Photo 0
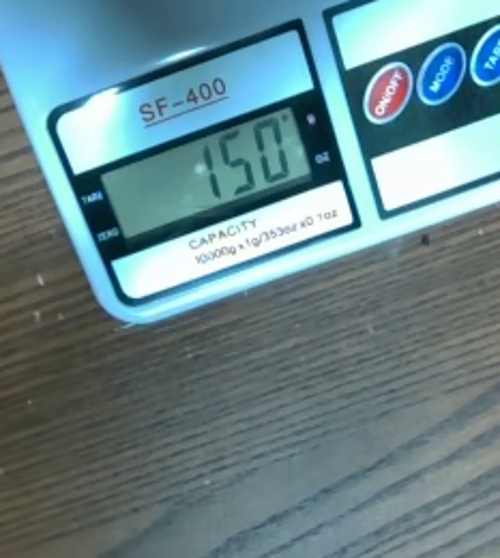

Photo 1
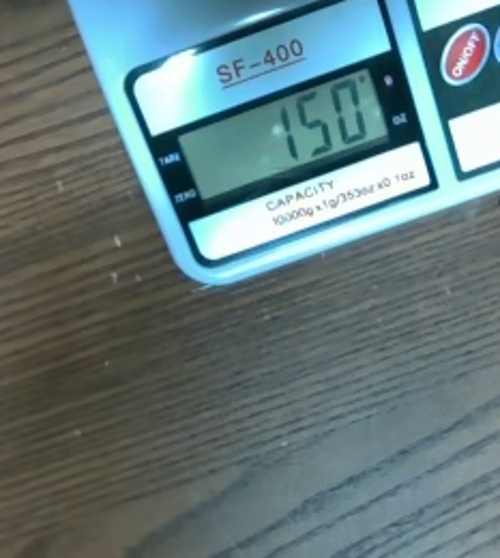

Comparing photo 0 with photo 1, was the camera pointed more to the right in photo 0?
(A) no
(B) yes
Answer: (B)
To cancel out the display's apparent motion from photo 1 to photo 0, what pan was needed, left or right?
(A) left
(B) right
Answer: (A)
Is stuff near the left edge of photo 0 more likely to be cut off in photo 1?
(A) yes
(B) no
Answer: (B)
